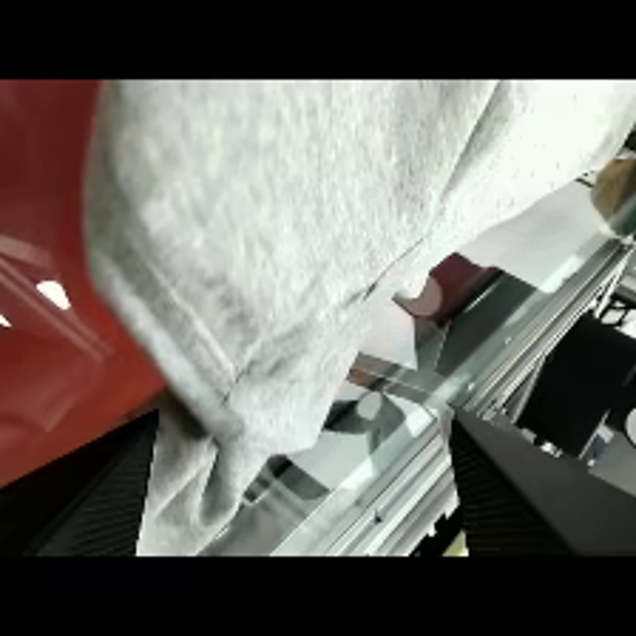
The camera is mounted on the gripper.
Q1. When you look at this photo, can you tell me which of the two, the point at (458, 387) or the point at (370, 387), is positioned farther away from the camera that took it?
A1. the point at (458, 387)

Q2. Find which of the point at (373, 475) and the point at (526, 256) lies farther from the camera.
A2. the point at (526, 256)

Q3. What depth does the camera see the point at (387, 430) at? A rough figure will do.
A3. 43 cm

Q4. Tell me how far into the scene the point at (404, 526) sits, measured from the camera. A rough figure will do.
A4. 63 cm

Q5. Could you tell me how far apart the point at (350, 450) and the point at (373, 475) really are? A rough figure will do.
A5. 6 cm

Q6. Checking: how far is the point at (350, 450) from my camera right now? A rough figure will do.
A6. 40 cm

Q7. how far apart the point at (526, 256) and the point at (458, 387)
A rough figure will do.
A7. 12 cm

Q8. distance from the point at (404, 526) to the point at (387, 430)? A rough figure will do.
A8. 24 cm

